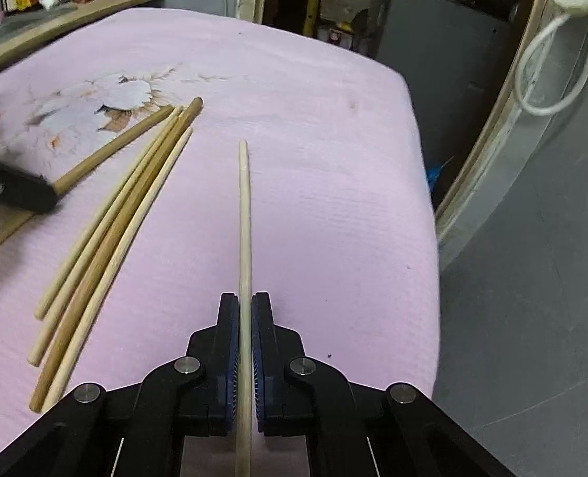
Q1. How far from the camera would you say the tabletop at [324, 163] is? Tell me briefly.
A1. 8.0 inches.

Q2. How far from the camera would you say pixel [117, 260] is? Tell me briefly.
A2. 5.2 inches.

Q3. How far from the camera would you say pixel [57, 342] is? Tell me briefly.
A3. 4.0 inches.

